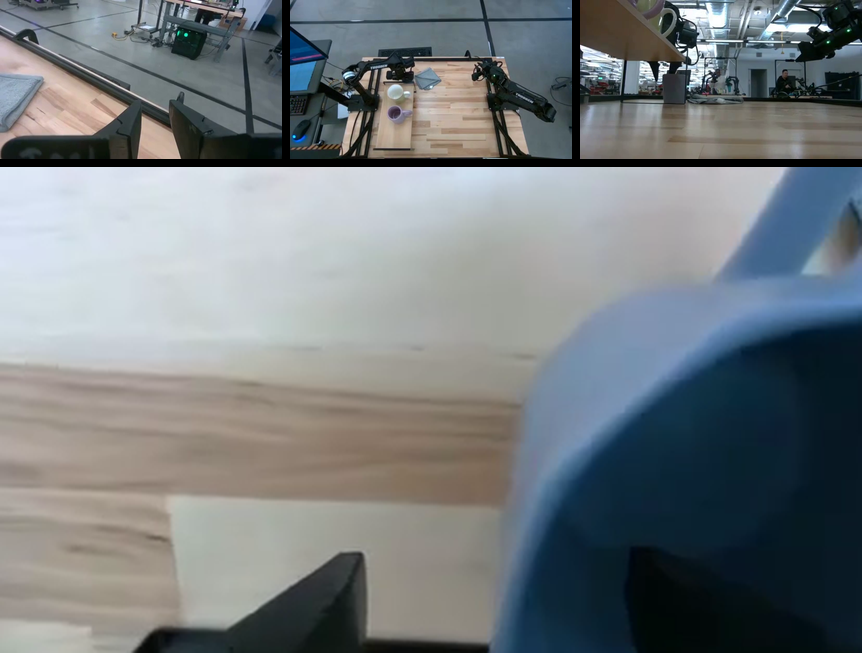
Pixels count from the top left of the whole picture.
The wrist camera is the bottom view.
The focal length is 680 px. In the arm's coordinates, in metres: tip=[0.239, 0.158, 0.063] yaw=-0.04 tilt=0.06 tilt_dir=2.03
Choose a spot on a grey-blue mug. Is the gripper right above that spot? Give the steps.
Grey-blue mug: at (800, 498)
Where the gripper would land: (479, 452)
Offset right in the picture ≈ 0.076 m
Offset up in the picture ≈ -0.005 m
Picture right, in the arm's axes = (cos(yaw), sin(yaw)) = (cos(-0.04), sin(-0.04)) = (0.999, -0.040)
Picture up, in the arm's axes = (-sin(yaw), cos(yaw)) = (0.040, 0.999)
Move = offset right × picture right + offset up × picture up = 0.076 × (0.999, -0.040) + (-0.005) × (0.040, 0.999) = (0.076, -0.008) m
New position = tip + move = (0.239, 0.158) + (0.076, -0.008) = (0.315, 0.150) m
Distance to move = √(0.076² + (-0.008)²) = 0.076 m
Lined up (within 0.02 m)? 0.076 ≥ 0.02, so no
